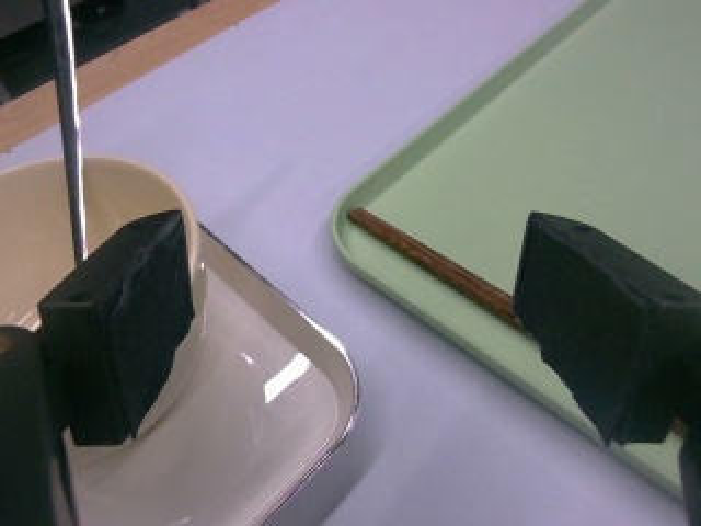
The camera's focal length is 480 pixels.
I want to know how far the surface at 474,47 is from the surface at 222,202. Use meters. 0.222 metres.
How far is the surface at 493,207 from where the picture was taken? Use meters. 0.247 metres.
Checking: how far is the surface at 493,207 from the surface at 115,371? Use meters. 0.211 metres.
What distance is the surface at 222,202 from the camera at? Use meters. 0.262 metres.
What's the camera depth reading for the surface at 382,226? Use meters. 0.234 metres.
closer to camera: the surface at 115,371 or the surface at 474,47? The surface at 115,371.
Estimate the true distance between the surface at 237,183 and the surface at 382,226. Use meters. 0.093 metres.
